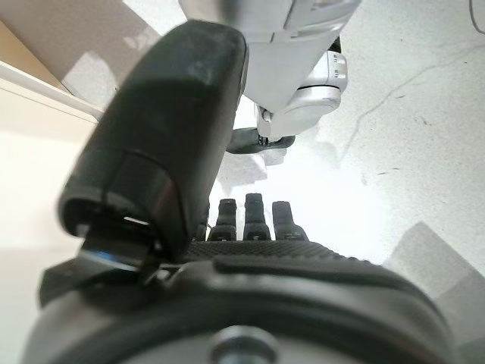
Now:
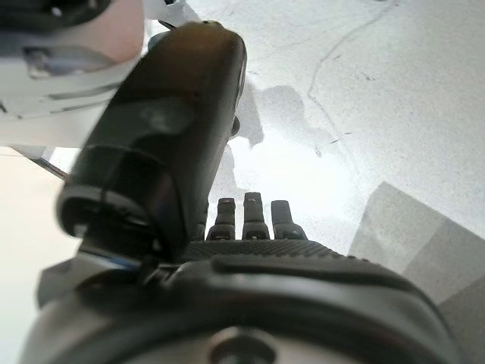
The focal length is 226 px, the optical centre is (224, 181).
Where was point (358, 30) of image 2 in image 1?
[424, 77]
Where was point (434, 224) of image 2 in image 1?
[461, 272]
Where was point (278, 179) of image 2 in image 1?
[319, 197]
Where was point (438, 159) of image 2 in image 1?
[476, 211]
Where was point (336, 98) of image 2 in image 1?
[392, 134]
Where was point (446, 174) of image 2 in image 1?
[482, 227]
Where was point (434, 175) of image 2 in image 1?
[470, 226]
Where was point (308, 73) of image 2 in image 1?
[370, 106]
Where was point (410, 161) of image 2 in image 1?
[450, 207]
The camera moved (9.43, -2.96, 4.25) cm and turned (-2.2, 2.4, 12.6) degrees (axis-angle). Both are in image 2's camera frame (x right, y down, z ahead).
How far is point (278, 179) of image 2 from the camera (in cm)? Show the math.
In image 1: (319, 197)
Lens distortion: small
With the camera's turn undone = (319, 197) rotated by (2.2, -2.4, -12.6) degrees = (308, 168)
Parallax in x = 308 - 278 = 30 px
Pixels from centre = 308 - 224 = 84 px
Depth = (focal length * move right - pixels from centre * move ahead) / parallax = (226 * 9.43 - 84 * 4.25) / 30 = (2131.18 - 357) / 30 = 1774.18 / 30 = 59.1 cm
